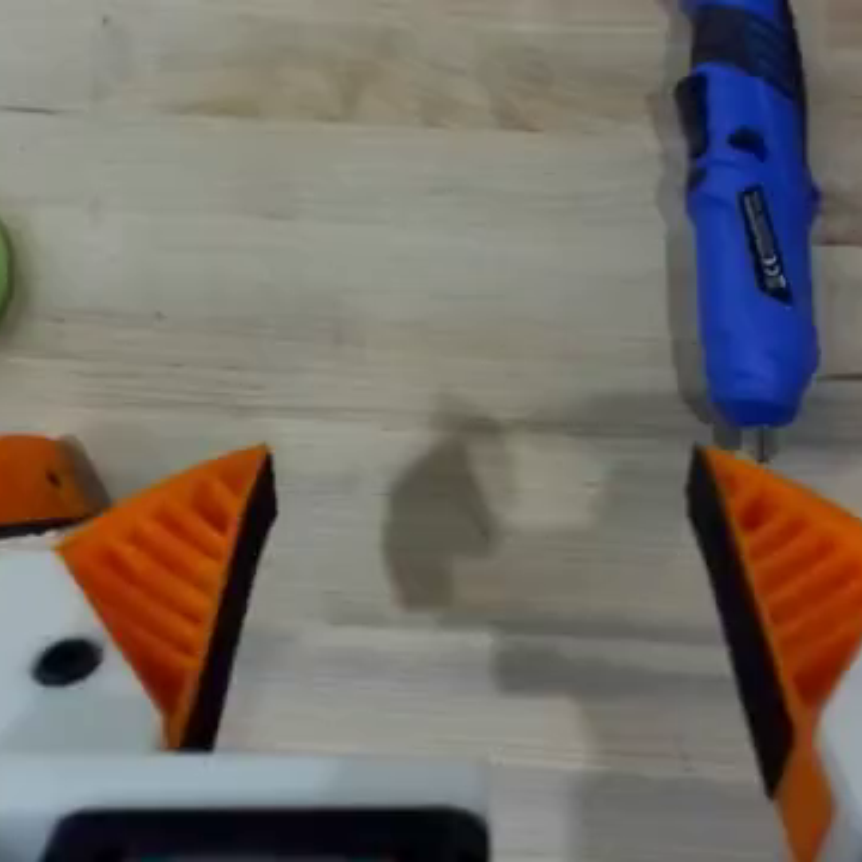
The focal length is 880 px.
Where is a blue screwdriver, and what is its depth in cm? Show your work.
Location: (741, 96)
Opposite edges: (694, 232), (813, 220)
Size in the image = √((813 - 694)² + (232 - 220)²) = 120 px
Physical size ≈ 4.8 cm
Distance = focal length × physical size / size in the image = 880 × 4.8 / 120 = 35.2 cm
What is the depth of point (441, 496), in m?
0.391
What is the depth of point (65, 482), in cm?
37.3
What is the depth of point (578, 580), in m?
0.388
